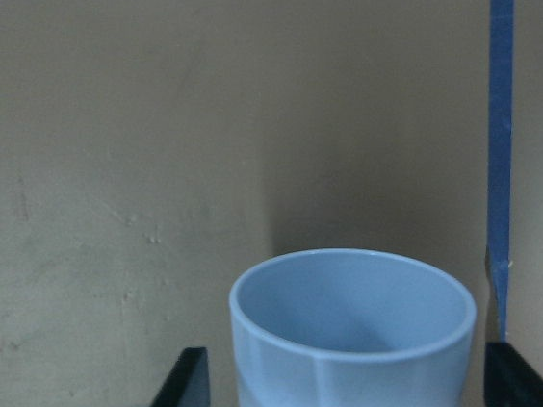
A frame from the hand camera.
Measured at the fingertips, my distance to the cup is 2 centimeters.
